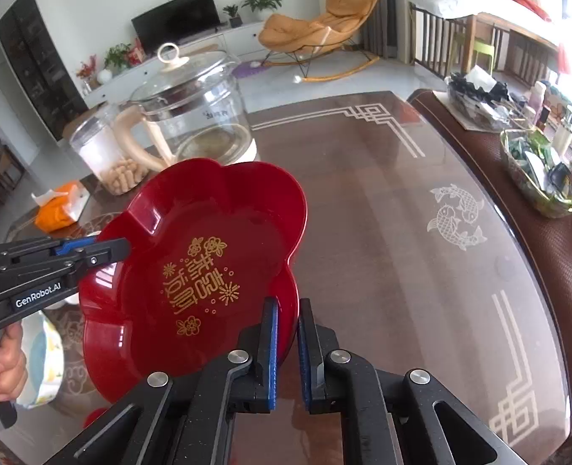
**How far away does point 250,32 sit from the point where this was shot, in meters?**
approximately 1.982 m

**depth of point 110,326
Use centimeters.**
approximately 16.4 cm

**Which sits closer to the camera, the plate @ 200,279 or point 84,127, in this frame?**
the plate @ 200,279

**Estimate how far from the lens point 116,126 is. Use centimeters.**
approximately 32.2 cm

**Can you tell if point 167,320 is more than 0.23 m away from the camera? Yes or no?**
no

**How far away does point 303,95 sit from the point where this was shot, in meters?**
approximately 1.531 m

